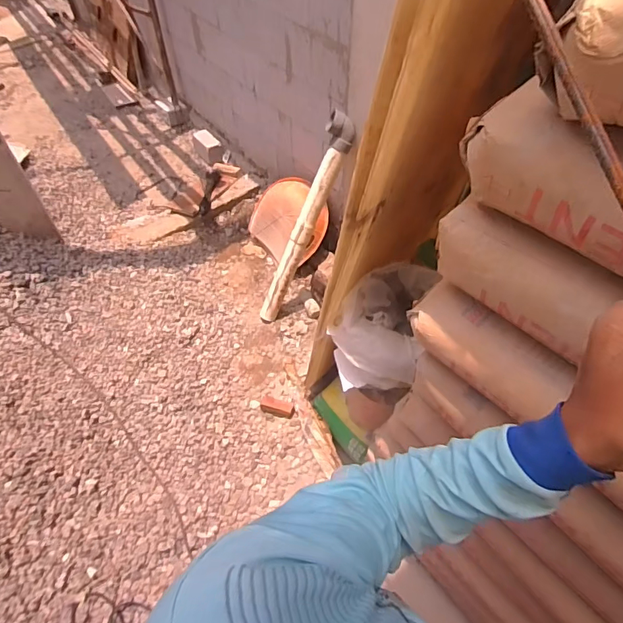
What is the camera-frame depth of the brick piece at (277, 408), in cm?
166.0
